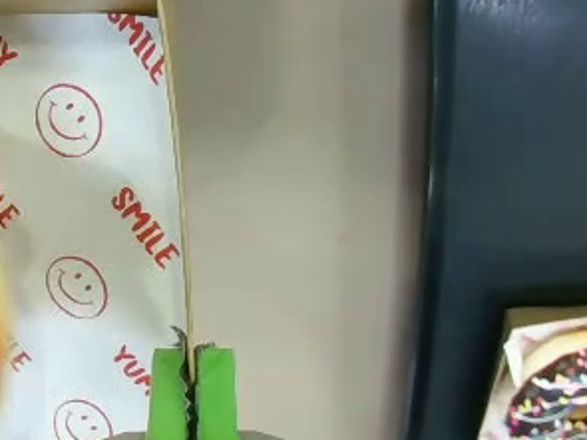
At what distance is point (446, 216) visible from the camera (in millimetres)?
375

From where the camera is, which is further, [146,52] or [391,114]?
[391,114]

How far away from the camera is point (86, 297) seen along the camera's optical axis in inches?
6.76

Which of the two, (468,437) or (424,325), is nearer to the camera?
(424,325)

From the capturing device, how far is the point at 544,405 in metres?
0.395

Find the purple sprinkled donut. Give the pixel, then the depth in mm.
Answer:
[576, 399], 391 mm

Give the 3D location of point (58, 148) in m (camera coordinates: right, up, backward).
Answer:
(-0.053, 0.016, -0.158)

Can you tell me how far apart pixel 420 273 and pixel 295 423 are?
14.1cm

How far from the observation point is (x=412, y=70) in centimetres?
34.5

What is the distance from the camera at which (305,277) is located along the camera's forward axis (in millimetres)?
398

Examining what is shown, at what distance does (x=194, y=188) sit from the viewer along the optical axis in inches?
14.53

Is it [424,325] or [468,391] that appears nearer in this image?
[424,325]

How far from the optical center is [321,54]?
33.9 centimetres

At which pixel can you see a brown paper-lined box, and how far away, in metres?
(72, 184), 0.161 metres

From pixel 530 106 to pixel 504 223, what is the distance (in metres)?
0.066

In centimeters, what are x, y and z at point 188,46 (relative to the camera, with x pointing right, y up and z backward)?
(-4.9, 8.2, -33.4)

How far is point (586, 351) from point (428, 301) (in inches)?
3.82

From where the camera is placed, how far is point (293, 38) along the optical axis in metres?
0.335

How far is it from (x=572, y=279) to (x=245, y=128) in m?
0.208
